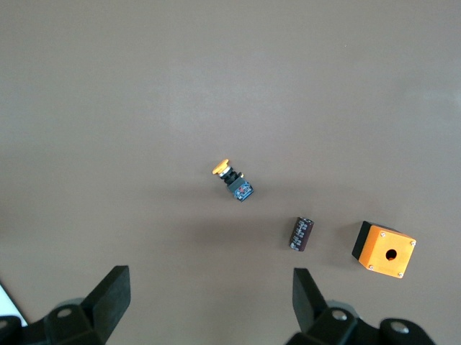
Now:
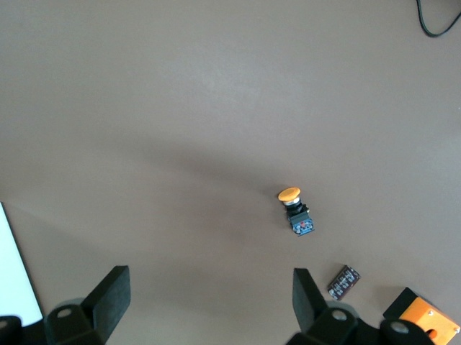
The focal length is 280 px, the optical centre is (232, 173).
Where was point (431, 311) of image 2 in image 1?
[383, 233]
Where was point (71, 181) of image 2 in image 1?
[34, 214]
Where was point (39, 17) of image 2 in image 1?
out of view
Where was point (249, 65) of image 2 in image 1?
[150, 67]
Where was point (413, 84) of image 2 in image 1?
[296, 38]
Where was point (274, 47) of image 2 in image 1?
[165, 46]
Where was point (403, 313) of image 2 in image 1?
[364, 245]
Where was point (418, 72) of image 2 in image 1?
[296, 27]
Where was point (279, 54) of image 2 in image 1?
[171, 51]
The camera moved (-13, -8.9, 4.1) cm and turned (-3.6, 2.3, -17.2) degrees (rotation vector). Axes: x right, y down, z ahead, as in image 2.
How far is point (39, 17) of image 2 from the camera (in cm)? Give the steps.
Match in image 1: out of view, so can't triangulate
Estimated depth: about 43.6 cm
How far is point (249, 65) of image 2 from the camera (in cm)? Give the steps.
Match in image 1: (150, 67)
Lens distortion: small
Corrected for the turn = (150, 67) rotated by (3.6, -2.3, 17.2) degrees = (175, 23)
Disparity in x = 175 - 249 = -74 px
Pixels from centre = 175 - 232 = -57 px
Depth = (focal length * move right - pixels from centre * move ahead) / disparity = (280 * (-13) - (-57) * 4.1) / (-74) = (-3640 - (-233.7)) / (-74) = -3406.3 / (-74) = 46.0 cm
